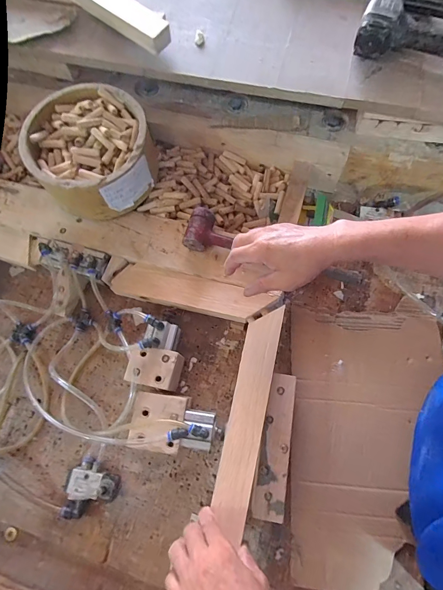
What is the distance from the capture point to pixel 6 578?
0.48 meters

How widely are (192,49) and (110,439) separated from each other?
0.69 m

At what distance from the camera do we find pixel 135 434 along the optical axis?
1.572ft

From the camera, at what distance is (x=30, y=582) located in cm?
48.5

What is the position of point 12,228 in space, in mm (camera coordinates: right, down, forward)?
(-412, -132, 622)

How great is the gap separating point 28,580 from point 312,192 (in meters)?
0.85

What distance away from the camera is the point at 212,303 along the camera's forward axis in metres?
0.55

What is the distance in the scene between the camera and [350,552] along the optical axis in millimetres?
471

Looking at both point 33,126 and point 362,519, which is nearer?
point 362,519

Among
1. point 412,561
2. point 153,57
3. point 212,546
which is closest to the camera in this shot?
point 212,546

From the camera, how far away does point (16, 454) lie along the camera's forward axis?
538 millimetres

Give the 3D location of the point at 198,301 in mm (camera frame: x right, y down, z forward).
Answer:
(-41, 11, 558)

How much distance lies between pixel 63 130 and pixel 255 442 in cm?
61.9

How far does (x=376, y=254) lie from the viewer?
0.38 meters

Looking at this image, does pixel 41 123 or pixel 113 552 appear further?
pixel 41 123

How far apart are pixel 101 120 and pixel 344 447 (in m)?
0.70

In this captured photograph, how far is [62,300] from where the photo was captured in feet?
1.95

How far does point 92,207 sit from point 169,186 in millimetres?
153

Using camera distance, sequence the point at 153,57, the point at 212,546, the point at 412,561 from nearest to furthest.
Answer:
the point at 212,546
the point at 412,561
the point at 153,57

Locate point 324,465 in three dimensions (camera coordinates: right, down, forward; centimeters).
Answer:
(16.8, 27.7, 51.3)

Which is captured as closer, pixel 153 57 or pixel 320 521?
pixel 320 521

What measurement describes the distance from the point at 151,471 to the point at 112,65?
0.73m

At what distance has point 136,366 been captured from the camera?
51.1 cm
